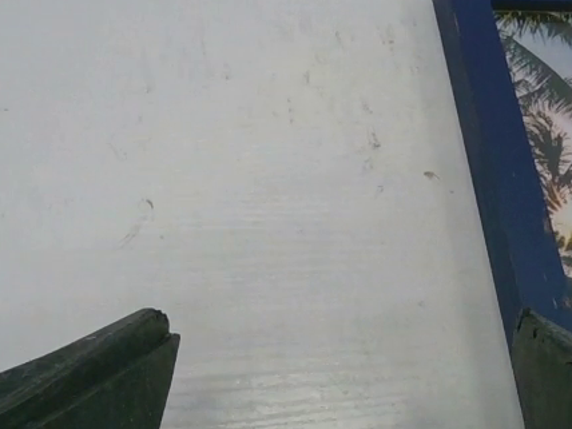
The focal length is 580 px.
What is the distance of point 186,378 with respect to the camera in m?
0.204

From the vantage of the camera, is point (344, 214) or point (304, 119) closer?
point (344, 214)

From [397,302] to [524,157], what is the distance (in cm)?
8.2

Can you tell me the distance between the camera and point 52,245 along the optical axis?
0.744 feet

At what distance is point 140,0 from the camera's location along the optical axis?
0.284m

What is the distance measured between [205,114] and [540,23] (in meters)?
0.169

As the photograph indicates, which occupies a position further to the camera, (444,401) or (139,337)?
(444,401)

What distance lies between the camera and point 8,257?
225mm

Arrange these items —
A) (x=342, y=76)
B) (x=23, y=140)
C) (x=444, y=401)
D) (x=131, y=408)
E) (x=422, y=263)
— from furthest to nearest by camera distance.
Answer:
(x=342, y=76), (x=23, y=140), (x=422, y=263), (x=444, y=401), (x=131, y=408)

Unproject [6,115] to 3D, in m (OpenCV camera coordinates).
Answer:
(-0.112, -0.039, 0.253)

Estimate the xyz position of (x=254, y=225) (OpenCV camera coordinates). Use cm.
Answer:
(-1.2, 0.4, 23.3)

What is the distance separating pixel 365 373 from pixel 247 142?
0.355 ft

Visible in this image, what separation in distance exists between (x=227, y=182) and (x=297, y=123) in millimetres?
41

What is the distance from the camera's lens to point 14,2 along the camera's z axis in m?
0.281

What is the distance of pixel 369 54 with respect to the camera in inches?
10.84

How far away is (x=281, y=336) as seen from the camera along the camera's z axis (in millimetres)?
212

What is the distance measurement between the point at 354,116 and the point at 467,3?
0.079m

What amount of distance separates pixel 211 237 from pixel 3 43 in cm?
13.0

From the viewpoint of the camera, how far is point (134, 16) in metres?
0.280

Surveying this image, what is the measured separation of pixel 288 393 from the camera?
20.2cm

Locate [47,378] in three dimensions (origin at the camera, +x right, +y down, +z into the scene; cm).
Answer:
(-3.9, 2.7, 10.0)

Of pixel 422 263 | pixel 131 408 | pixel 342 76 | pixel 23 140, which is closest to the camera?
pixel 131 408

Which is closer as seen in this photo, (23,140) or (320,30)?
(23,140)
